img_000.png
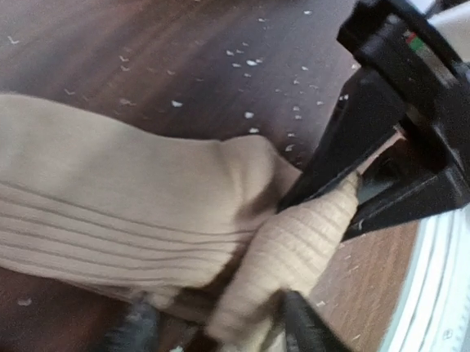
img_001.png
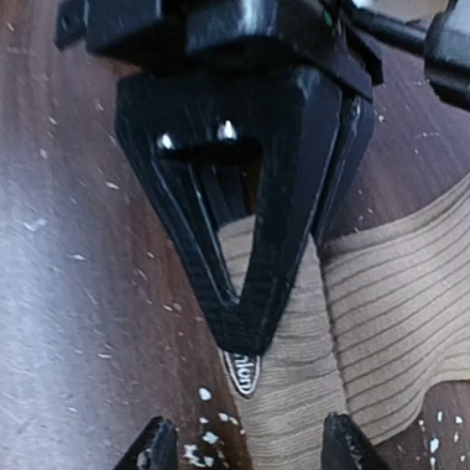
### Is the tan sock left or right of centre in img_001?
Right.

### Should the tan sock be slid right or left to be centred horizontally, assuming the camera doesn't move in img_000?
Right.

